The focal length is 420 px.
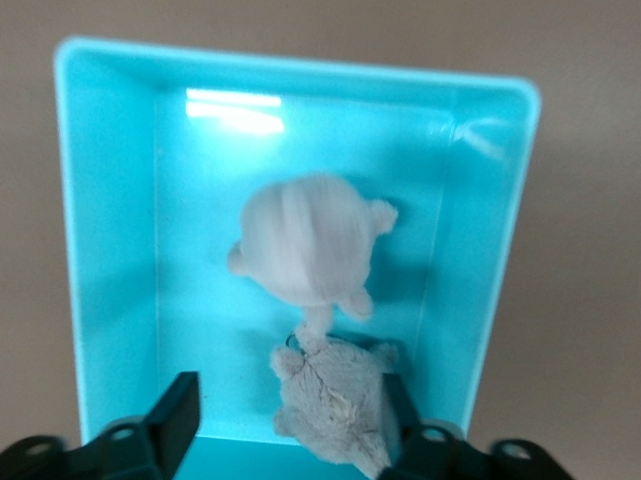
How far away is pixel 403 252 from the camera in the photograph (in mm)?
332

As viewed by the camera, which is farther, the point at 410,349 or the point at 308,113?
the point at 410,349

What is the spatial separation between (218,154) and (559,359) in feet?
1.088

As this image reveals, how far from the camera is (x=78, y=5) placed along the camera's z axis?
287mm

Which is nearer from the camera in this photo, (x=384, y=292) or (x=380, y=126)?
(x=380, y=126)

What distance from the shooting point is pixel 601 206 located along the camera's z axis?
1.061ft

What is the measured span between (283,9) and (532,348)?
0.332 metres

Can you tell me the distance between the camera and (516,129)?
0.733 ft

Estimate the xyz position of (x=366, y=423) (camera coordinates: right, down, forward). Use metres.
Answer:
(0.033, 0.130, 0.291)

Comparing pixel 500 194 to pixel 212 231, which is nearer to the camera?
pixel 500 194

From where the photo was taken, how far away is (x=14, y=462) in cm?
9.9

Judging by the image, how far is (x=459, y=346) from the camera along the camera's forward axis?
0.892 feet

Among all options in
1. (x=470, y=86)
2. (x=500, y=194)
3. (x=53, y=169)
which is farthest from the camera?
(x=53, y=169)

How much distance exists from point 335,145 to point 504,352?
0.743ft

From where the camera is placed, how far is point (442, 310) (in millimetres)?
306

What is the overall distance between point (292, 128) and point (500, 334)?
0.241 meters

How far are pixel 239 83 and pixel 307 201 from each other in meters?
0.097

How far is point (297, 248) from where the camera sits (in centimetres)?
23.7

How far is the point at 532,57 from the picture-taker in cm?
29.6

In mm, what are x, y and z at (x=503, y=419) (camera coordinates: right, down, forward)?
(165, 162, 372)

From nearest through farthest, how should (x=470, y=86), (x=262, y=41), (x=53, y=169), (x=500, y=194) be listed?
(x=470, y=86) → (x=500, y=194) → (x=262, y=41) → (x=53, y=169)

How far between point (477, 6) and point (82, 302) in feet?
1.047

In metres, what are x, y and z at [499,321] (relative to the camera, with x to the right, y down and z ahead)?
(0.150, 0.068, 0.348)
